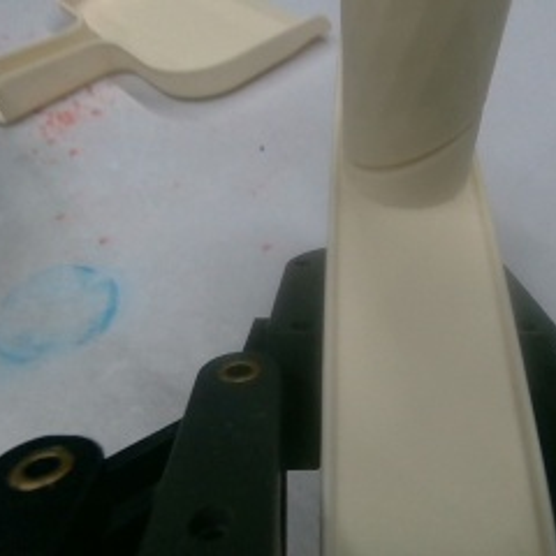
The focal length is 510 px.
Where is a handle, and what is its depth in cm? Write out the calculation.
Pixel: (5, 86)
Edge pixels: (25, 48), (47, 102)
Span in the image = √((47 - 25)² + (102 - 48)²) = 58 px
Real span ≈ 3.1 cm
Distance = focal length · real span / span in the image = 510 · 3.1 / 58 = 27.3 cm
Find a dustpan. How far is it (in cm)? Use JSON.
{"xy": [198, 45], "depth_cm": 30.3}
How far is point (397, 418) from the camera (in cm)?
7.1
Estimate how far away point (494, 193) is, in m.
0.220
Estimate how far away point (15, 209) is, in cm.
23.1
